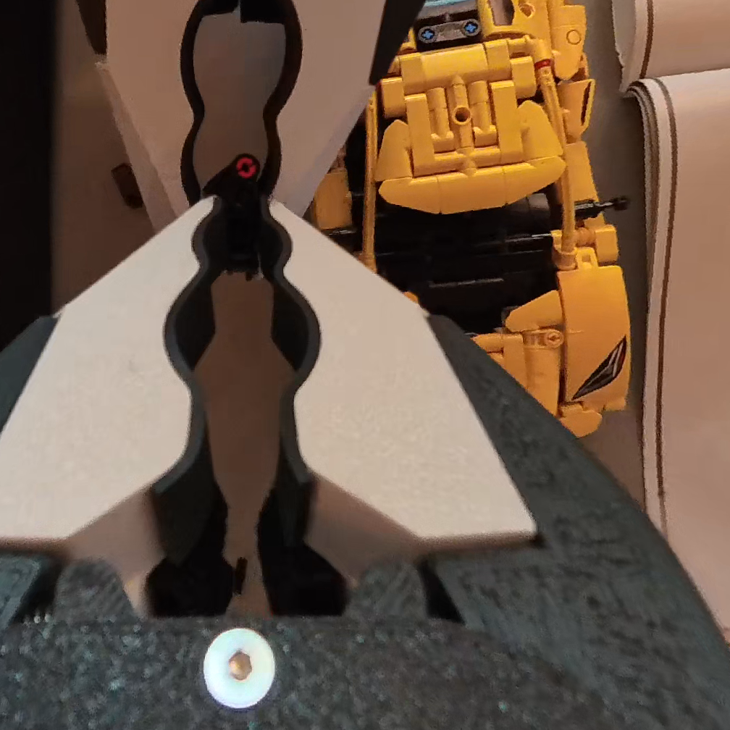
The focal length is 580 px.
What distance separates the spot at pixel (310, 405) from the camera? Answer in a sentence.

From the viewpoint of this photo, the spot at pixel (310, 405) is 3.2 inches away.

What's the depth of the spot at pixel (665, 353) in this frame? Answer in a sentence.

From the lens, the spot at pixel (665, 353) is about 11.9 inches away.

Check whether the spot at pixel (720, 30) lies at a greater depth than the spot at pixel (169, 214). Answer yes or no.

Yes.

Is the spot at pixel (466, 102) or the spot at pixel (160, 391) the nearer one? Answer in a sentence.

The spot at pixel (466, 102) and the spot at pixel (160, 391) differ in depth, and the closer of them is the spot at pixel (160, 391).

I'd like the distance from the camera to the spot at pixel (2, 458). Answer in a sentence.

In this image, the depth of the spot at pixel (2, 458) is roughly 2.7 inches.

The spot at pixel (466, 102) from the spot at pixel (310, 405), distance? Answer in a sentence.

The distance from the spot at pixel (466, 102) to the spot at pixel (310, 405) is 7.0 inches.

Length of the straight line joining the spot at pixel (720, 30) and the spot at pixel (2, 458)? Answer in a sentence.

The segment joining the spot at pixel (720, 30) and the spot at pixel (2, 458) has a length of 12.8 inches.

